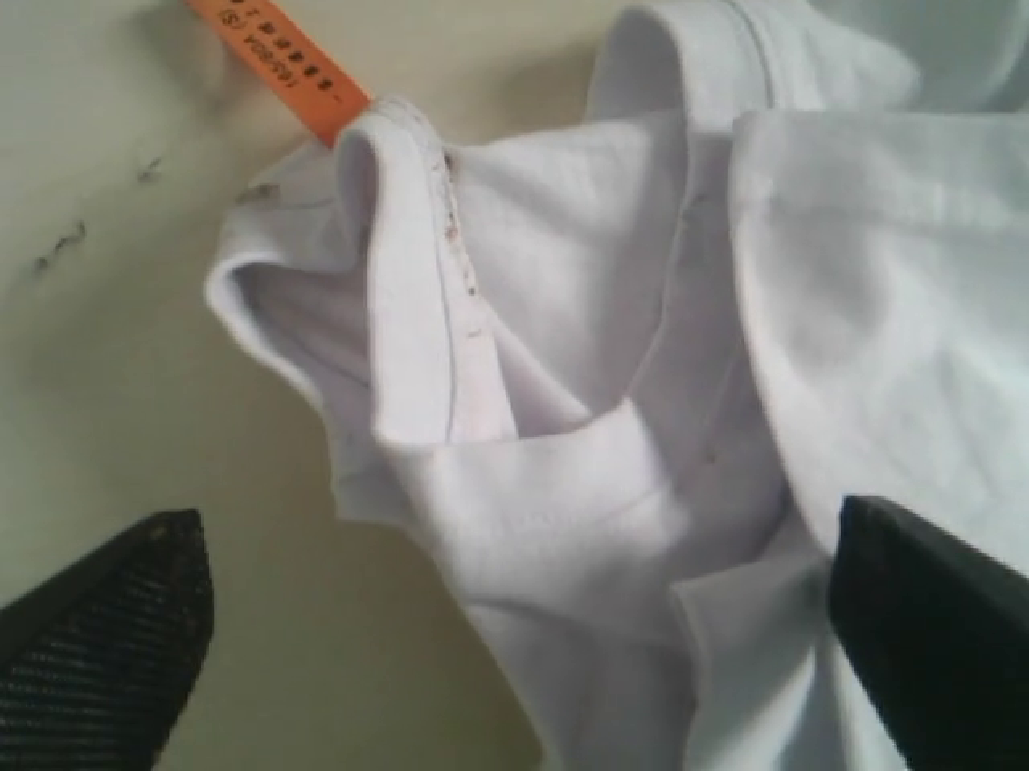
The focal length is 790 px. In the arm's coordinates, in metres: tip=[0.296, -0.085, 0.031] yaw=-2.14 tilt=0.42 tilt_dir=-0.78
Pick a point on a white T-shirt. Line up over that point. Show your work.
White T-shirt: pixel (505, 325)
Going straight down, the gripper lands at: (515, 545)
Error right in the picture: about 0.000 m
Error up in the picture: about 0.038 m
Picture right, in the arm's axes = (cos(yaw), sin(yaw)) = (cos(-2.14), sin(-2.14)) = (-0.539, -0.842)
Picture up, in the arm's axes = (-sin(yaw), cos(yaw)) = (0.842, -0.539)
Move = error right * picture right + error up * picture up = 0.000 * (-0.539, -0.842) + 0.038 * (0.842, -0.539) = (0.032, -0.020) m
New position = tip + move = (0.296, -0.085) + (0.032, -0.020) = (0.328, -0.105) m
Distance to move = sqrt(0.032^2 + (-0.020)^2) = 0.038 m
Lined up already (within 0.02 m)? 0.038 >= 0.02, so no
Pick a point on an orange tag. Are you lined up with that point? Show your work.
Orange tag: pixel (315, 89)
Going straight down, the gripper lands at: (515, 545)
Error right in the picture: about -0.039 m
Error up in the picture: about 0.088 m
Picture right, in the arm's axes = (cos(yaw), sin(yaw)) = (cos(-2.14), sin(-2.14)) = (-0.539, -0.842)
Picture up, in the arm's axes = (-sin(yaw), cos(yaw)) = (0.842, -0.539)
Move = error right * picture right + error up * picture up = -0.039 * (-0.539, -0.842) + 0.088 * (0.842, -0.539) = (0.095, -0.015) m
New position = tip + move = (0.296, -0.085) + (0.095, -0.015) = (0.391, -0.100) m
Distance to move = sqrt(0.095^2 + (-0.015)^2) = 0.096 m
Lined up (within 0.02 m)? 0.096 >= 0.02, so no
